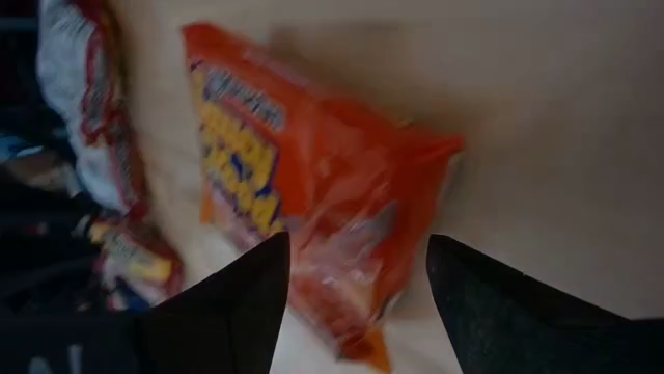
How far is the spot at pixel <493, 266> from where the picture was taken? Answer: ~79 mm
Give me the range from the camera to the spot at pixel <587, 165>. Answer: ~92 mm
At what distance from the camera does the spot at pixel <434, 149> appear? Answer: ~99 mm
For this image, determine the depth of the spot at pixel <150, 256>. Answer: ~390 mm
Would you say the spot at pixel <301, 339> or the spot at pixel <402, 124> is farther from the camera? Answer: the spot at pixel <301, 339>
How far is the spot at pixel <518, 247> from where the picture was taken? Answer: ~113 mm
